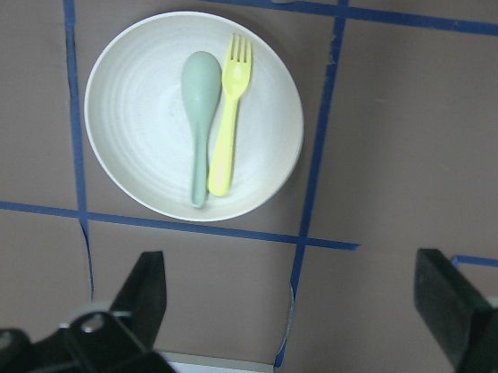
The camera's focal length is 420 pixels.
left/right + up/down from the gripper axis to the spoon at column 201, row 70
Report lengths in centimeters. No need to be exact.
7 cm left and 7 cm up
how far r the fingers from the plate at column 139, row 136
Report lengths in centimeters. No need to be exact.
28 cm
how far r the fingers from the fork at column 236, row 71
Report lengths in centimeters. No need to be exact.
24 cm
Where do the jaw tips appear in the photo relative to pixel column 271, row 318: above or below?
above
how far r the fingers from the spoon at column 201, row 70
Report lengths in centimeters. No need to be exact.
25 cm
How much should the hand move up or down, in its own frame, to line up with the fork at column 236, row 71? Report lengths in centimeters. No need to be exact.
7 cm up
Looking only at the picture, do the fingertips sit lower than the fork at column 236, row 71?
yes
